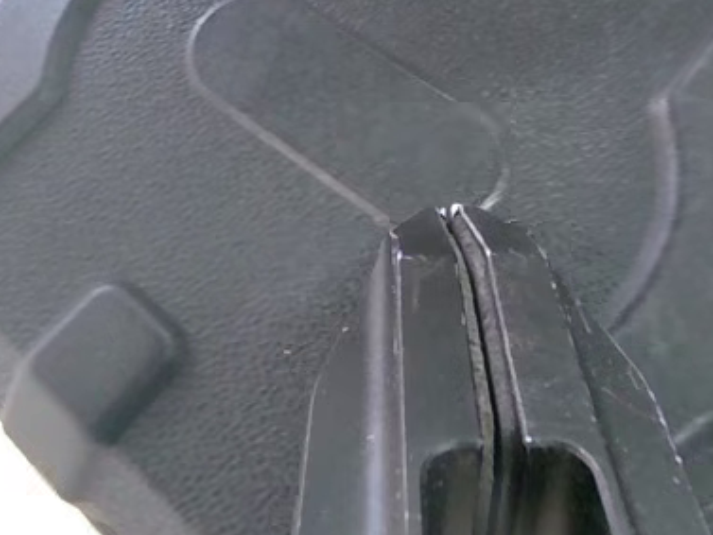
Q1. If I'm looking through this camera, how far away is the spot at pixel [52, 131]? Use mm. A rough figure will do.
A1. 130 mm

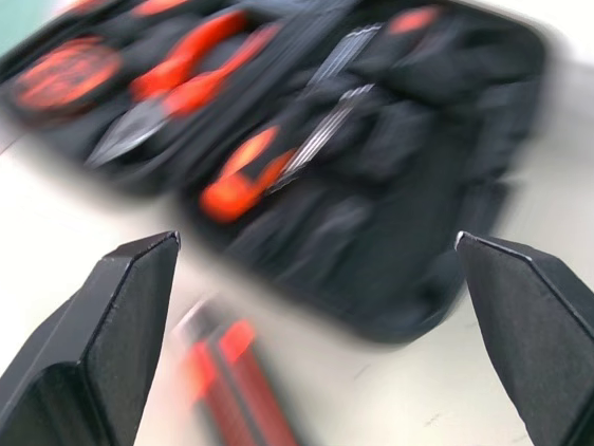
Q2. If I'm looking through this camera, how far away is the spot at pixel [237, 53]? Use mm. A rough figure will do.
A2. 261 mm

